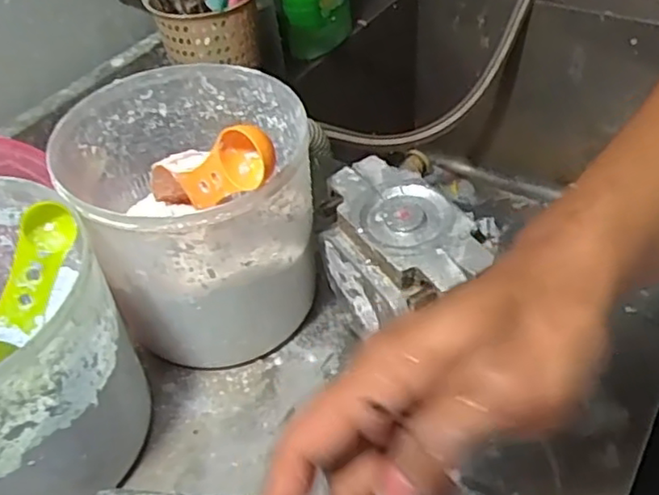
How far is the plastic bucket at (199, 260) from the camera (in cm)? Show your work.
Endpoints: (183, 65), (183, 366)
Real size ≈ 21.2 cm
Apparent size = 366 - 65 = 301 px
Focal length ≈ 640 px
Depth = focal length · real size / apparent size = 640 · 21.2 / 301 = 45.1 cm
